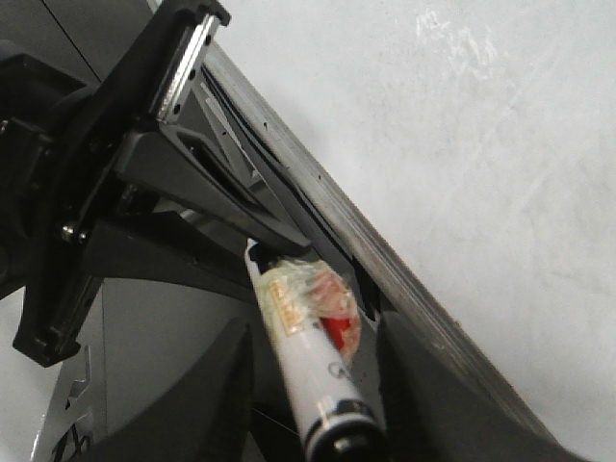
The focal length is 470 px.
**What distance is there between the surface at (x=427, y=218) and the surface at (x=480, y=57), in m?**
Around 0.077 m, point to point.

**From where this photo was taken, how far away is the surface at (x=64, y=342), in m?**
Looks like 0.196 m.

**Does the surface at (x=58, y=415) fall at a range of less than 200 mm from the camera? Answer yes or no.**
No.

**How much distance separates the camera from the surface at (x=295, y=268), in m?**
It's roughly 0.141 m from the lens.

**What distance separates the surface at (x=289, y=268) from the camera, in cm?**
I'd estimate 14.5 cm.

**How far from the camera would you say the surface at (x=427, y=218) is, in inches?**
The depth is 9.2 in.

